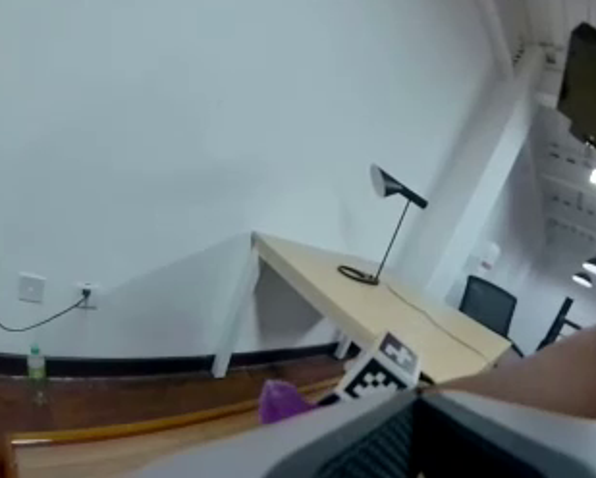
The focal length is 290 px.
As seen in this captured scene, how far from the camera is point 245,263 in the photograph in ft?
4.22

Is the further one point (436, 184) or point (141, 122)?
point (436, 184)

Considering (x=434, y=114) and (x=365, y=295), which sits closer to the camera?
(x=365, y=295)

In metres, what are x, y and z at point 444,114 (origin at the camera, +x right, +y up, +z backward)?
(0.856, 0.792, -1.556)

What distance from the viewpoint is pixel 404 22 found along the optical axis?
1141mm

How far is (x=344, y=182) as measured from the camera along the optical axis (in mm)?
1384

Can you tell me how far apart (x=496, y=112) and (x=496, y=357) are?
1740mm

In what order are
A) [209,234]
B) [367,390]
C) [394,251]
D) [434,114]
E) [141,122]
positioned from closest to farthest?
[367,390] → [141,122] → [209,234] → [434,114] → [394,251]

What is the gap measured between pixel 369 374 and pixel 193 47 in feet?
3.40

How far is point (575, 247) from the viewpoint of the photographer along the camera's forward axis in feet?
11.11

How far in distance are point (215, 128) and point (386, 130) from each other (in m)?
0.83

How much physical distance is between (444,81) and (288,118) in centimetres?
102.4

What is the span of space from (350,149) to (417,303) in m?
0.78

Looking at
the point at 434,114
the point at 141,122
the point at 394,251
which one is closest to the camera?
the point at 141,122

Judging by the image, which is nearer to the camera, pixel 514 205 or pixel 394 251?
pixel 394 251

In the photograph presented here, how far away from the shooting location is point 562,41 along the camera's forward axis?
1306mm

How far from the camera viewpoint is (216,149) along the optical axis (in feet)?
3.45

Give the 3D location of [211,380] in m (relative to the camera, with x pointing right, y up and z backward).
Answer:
(-0.431, -0.647, -1.328)

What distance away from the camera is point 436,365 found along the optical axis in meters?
0.65

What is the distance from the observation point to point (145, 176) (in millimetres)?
968

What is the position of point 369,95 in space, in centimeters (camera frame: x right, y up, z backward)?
(29.7, 67.2, -125.1)

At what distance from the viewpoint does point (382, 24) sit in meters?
1.11

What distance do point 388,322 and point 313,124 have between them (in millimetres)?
846
